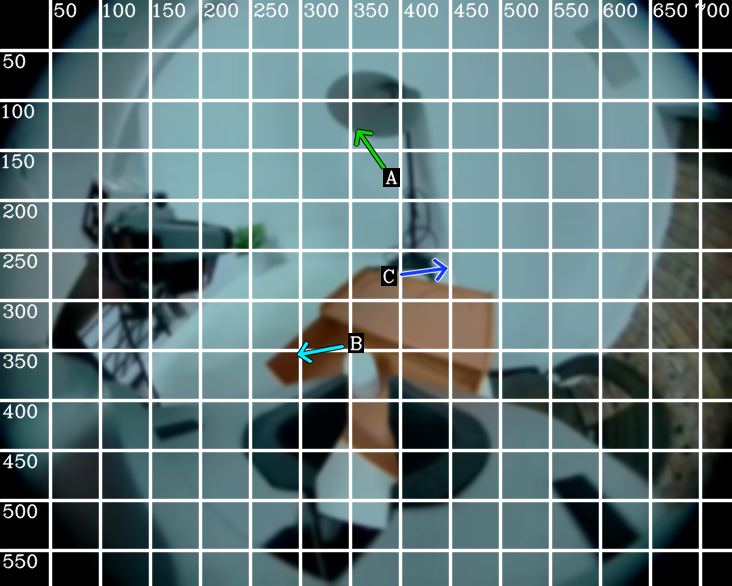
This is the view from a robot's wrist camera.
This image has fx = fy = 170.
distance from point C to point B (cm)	44.5
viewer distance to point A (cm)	26.2
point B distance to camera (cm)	25.2
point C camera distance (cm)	48.7
